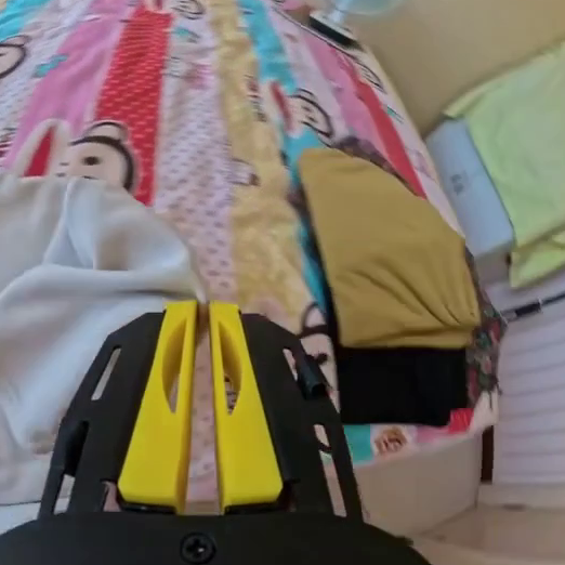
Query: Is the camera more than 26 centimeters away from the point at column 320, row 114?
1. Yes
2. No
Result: 1
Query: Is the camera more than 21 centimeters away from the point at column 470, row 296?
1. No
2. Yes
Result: 2
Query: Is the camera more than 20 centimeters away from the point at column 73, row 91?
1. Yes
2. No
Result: 1
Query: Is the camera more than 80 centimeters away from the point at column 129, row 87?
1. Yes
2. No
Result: 2
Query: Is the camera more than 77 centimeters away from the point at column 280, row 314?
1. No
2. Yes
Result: 1
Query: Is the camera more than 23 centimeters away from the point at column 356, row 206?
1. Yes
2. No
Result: 1
